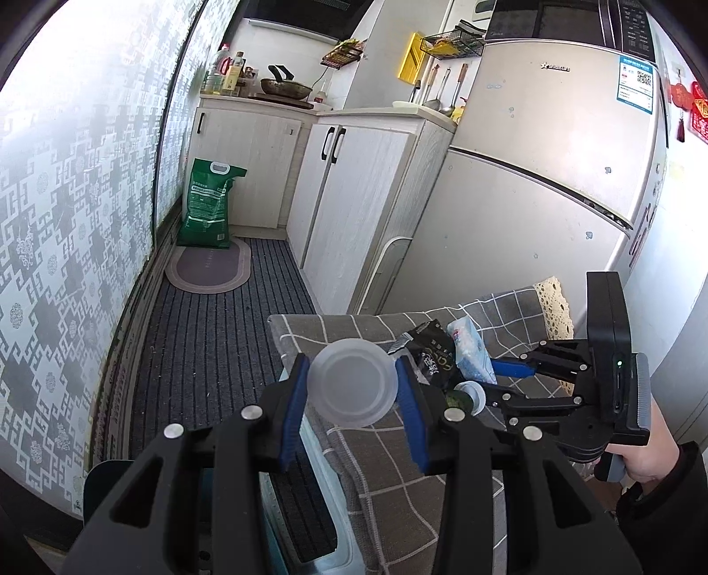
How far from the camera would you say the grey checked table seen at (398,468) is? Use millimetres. 132 millimetres
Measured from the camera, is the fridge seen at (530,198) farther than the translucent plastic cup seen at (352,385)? Yes
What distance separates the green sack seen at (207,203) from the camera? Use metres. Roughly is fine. 1.08 metres
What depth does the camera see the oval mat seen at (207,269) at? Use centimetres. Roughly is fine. 102 centimetres
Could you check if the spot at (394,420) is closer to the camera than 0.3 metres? Yes
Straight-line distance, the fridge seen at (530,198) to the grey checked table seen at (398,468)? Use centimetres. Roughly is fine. 40 centimetres
